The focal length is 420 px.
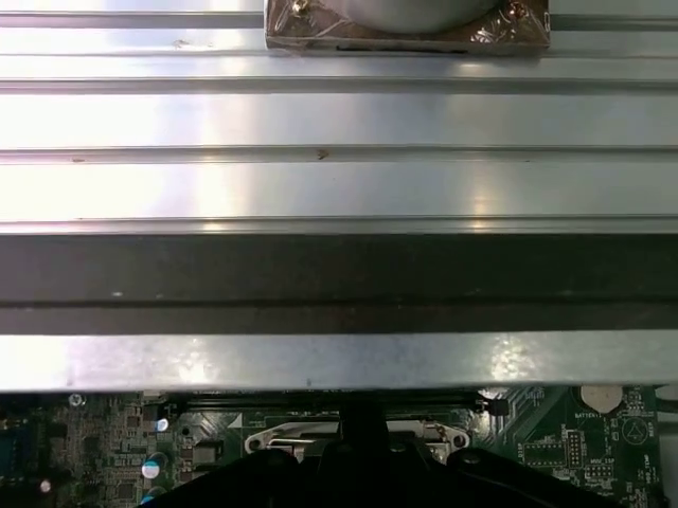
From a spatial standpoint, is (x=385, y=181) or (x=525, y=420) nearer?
(x=525, y=420)

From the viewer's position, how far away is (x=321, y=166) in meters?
0.234

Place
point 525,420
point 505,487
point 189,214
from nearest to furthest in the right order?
point 505,487, point 525,420, point 189,214

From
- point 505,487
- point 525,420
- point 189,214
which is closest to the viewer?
point 505,487

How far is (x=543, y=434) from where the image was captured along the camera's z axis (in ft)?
0.641

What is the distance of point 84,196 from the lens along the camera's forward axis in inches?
8.91

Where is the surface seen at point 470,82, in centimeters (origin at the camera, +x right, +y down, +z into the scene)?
(7.7, -10.1, 23.9)

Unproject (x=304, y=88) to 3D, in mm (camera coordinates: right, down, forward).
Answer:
(-18, -96, 236)

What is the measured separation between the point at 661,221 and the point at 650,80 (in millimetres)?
83

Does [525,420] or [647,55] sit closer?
[525,420]

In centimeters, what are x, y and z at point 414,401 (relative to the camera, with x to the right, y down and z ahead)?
(3.6, 6.6, 19.4)

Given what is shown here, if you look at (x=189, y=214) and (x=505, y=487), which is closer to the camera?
(x=505, y=487)

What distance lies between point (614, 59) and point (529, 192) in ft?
0.315

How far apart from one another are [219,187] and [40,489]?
0.530ft

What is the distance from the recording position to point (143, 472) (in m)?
0.181

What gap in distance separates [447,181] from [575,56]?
0.353ft

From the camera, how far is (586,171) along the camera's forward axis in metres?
0.236

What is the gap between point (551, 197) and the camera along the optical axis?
23.4 cm

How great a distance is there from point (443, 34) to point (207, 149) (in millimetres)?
145

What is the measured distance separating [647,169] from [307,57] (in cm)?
20.4

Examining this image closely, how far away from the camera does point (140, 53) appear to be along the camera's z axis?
0.771 feet

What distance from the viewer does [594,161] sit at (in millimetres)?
237

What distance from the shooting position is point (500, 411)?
0.194 metres
